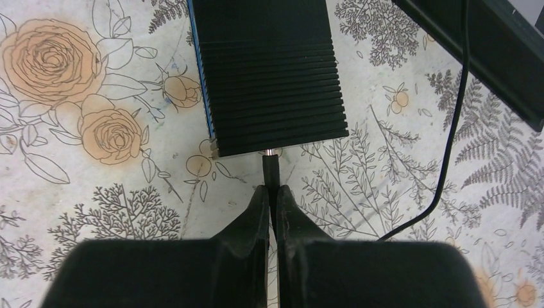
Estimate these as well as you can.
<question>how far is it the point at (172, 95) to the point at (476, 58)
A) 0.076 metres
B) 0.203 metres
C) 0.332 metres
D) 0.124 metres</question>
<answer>B</answer>
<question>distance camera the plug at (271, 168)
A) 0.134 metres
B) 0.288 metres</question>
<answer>A</answer>
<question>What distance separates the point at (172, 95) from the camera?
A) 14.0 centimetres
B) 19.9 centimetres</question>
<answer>A</answer>
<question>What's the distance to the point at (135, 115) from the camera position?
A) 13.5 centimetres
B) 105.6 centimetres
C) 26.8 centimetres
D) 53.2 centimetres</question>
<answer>A</answer>
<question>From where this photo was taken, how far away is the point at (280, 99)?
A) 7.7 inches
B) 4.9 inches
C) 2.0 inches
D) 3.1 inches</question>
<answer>B</answer>
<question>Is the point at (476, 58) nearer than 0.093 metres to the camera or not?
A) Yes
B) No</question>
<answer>B</answer>
